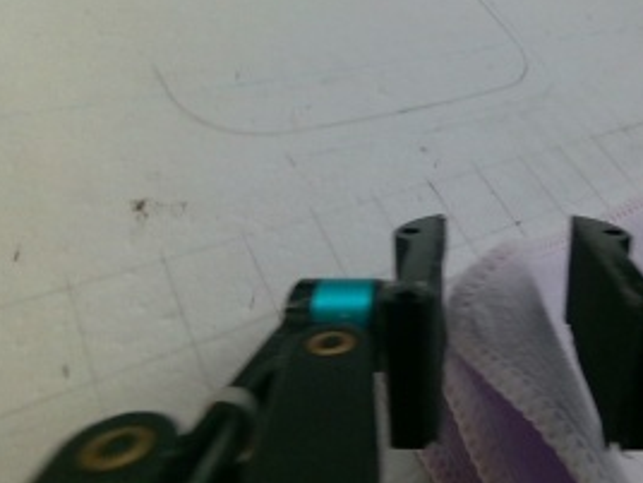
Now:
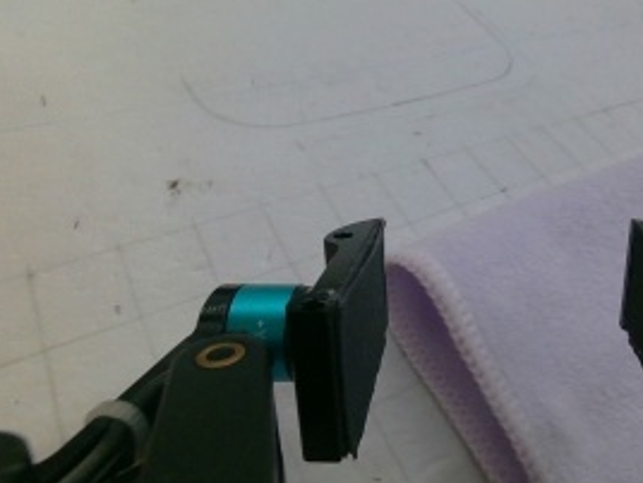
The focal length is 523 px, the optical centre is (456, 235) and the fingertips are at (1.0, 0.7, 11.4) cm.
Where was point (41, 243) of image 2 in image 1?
out of view
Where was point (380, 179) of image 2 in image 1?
[381, 205]
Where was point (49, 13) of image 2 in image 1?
out of view
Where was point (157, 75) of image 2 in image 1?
[123, 61]
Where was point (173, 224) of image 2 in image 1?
[138, 258]
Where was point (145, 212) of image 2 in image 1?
[103, 241]
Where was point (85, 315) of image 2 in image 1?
[23, 380]
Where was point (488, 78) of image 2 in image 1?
[501, 84]
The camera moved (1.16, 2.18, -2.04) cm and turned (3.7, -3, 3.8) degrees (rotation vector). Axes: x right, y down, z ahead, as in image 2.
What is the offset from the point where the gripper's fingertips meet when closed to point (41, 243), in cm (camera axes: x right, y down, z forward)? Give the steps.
In image 1: out of view, so can't triangulate
Depth ≈ 13.6 cm
Right of the camera = (x − centre x) × depth / focal length = (41 − 456) × 13.6 / 523 = -10.8 cm
Down from the camera = (y − centre y) × depth / focal length = (243 − 235) × 13.6 / 523 = 0.2 cm
From the fingertips = (right, down, depth) − fingertips = (-10.8, 0.2, 13.6) − (1.0, 0.7, 11.4) = (-11.8, -0.5, 2.2) cm
Between the fingers? no
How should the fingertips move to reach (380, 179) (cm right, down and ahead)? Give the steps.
In image 1: (381, 205)
Lens distortion: small
Corrected for the turn = (381, 205) rotated by (-3.7, 3, -3.8) degrees = (408, 243)
Shift in y = 243 − 179 = 64 px
Pixels from centre = 243 − 235 = 8 px
Depth = (focal length × move down − pixels from centre × move ahead) / shift = (523 × 2.18 − 8 × (-2.04)) / 64 = (1140.14 − (-16.32)) / 64 = 1156.46 / 64 = 18.1 cm
Right of the camera = (x − centre x) × depth / focal length = (380 − 456) × 18.1 / 523 = -2.6 cm
Down from the camera = (y − centre y) × depth / focal length = (179 − 235) × 18.1 / 523 = -1.9 cm
From the fingertips = (right, down, depth) − fingertips = (-2.6, -1.9, 18.1) − (1.0, 0.7, 11.4) = (-3.6, -2.6, 6.7) cm
Between the fingers? no
